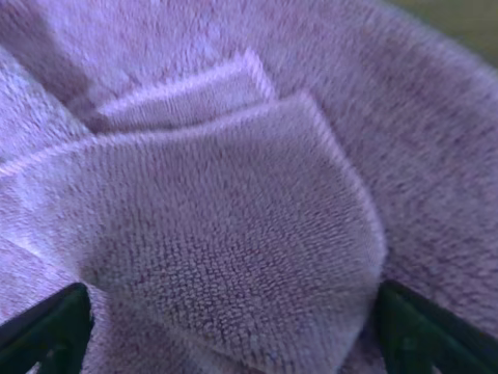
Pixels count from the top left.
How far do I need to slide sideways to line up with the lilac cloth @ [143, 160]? left: 2.6 cm
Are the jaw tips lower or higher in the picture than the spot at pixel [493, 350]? higher
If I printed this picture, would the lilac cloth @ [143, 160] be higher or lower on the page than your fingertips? higher
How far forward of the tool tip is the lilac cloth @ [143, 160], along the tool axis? 2.7 cm
